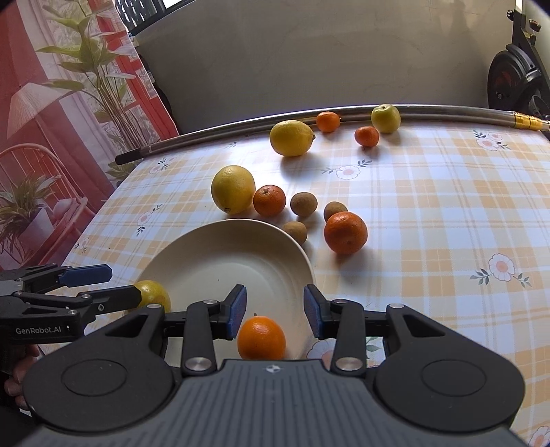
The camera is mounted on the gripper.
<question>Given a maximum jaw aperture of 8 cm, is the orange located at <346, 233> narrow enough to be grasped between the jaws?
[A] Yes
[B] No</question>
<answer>[A] Yes</answer>
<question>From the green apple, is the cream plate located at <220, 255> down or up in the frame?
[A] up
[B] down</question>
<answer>[B] down</answer>
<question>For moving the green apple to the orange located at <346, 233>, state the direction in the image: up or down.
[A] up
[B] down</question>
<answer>[B] down</answer>
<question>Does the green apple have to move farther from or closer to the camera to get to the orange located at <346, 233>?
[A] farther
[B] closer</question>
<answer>[B] closer</answer>
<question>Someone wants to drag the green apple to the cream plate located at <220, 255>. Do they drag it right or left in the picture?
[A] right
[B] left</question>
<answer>[B] left</answer>
